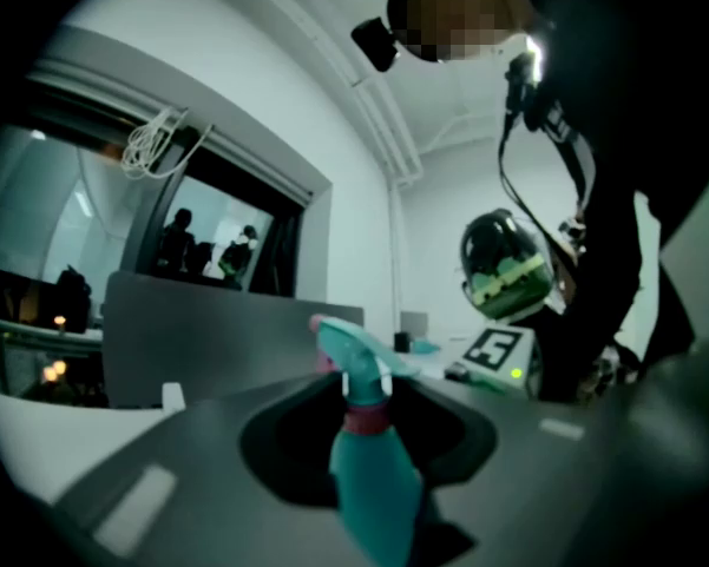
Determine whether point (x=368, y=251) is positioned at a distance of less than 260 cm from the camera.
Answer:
yes
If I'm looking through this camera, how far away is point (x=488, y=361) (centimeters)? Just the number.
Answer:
13.4
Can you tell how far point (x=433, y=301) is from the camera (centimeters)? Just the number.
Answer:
188.9
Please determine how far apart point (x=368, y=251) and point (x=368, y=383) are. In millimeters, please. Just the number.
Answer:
1310
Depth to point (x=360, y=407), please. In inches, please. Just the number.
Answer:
3.6
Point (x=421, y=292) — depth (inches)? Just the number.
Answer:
77.7
